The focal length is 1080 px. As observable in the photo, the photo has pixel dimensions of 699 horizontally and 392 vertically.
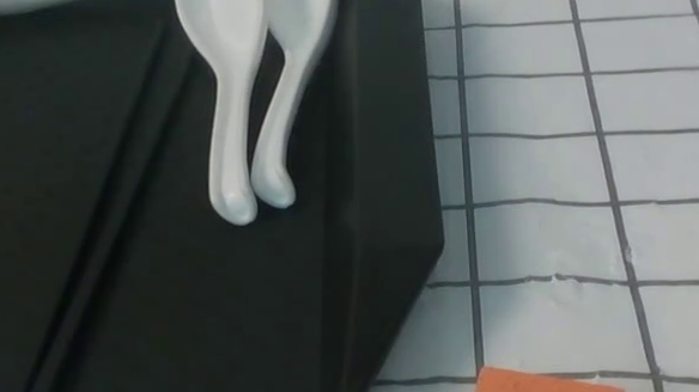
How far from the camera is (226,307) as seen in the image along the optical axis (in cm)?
31.0

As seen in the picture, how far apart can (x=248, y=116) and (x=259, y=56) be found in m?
0.03

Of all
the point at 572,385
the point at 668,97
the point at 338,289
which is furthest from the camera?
the point at 668,97

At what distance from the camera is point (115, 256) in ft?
1.08

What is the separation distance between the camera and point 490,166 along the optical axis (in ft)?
1.17

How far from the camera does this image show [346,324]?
287 millimetres

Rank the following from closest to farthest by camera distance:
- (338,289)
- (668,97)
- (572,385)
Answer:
(572,385) < (338,289) < (668,97)

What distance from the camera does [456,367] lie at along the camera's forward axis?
0.29 m

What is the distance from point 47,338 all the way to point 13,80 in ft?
0.46

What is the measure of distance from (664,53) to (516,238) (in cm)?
11.2

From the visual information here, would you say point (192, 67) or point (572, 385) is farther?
point (192, 67)

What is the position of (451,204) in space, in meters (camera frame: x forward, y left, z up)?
(0.344, -0.032, -0.003)

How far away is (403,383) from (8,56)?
0.22 metres

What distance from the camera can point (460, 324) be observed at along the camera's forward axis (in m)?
0.30

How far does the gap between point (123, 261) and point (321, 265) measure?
0.06m

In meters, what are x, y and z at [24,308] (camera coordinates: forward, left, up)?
(0.313, 0.096, -0.033)

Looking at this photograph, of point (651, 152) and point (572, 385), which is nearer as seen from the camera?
point (572, 385)

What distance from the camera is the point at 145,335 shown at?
30.3 centimetres

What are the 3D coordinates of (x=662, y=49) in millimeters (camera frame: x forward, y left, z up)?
(403, -110, 51)

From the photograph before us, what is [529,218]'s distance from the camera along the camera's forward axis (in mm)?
337

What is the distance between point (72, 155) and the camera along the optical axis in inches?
14.57

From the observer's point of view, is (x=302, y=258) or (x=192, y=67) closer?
(x=302, y=258)

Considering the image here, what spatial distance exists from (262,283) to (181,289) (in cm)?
2.4
